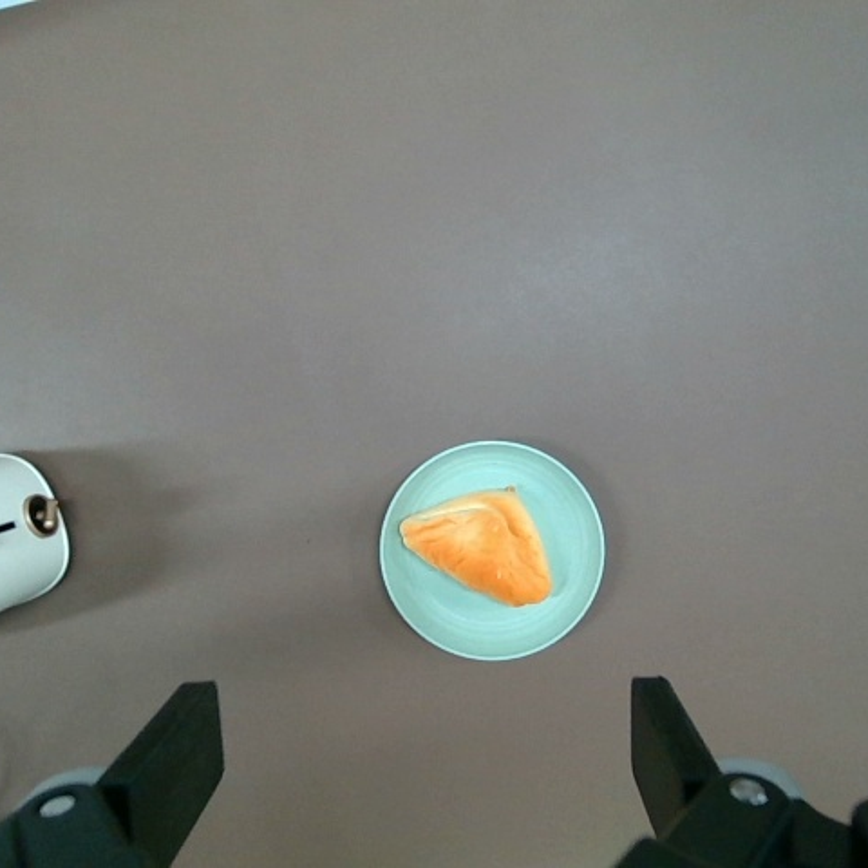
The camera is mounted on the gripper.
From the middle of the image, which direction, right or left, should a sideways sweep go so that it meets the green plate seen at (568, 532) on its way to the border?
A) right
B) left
A
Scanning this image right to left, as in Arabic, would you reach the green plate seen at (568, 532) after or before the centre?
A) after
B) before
B
